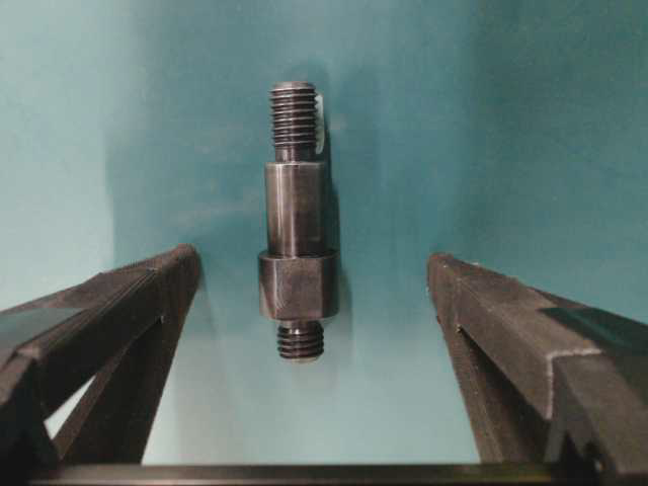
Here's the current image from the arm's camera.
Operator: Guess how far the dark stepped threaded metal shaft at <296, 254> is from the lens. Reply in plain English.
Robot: Close to 15.3 centimetres.
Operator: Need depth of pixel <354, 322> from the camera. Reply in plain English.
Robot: About 17.2 centimetres from the camera.
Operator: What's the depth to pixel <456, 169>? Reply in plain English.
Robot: Around 16.4 centimetres.
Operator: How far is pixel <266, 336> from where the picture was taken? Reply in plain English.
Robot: The depth is 17.1 centimetres.
